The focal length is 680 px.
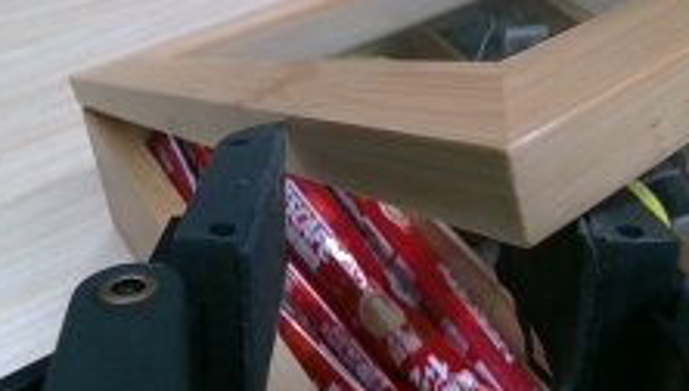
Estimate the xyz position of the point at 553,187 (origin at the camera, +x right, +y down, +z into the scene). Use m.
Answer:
(0.025, -0.001, 0.081)

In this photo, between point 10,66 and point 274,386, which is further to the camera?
point 10,66

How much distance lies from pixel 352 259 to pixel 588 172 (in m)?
0.14

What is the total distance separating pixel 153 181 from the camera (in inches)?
9.28

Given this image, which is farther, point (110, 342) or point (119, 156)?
point (119, 156)

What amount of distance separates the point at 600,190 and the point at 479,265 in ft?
0.46

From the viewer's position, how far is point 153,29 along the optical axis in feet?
1.35

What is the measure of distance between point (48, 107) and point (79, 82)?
12.7 centimetres

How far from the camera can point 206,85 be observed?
6.72 inches

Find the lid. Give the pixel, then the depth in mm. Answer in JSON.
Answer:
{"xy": [612, 88], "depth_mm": 82}

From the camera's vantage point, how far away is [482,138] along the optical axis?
0.08 m

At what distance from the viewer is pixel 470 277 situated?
0.738 ft

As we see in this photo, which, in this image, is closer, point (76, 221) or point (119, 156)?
point (119, 156)

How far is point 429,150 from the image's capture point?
3.34 inches

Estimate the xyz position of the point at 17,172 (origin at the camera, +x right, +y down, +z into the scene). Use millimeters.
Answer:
(-161, -12, 330)

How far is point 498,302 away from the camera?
0.22 metres

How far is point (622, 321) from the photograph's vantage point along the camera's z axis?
0.08 meters

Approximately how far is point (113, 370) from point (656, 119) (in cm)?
7.1
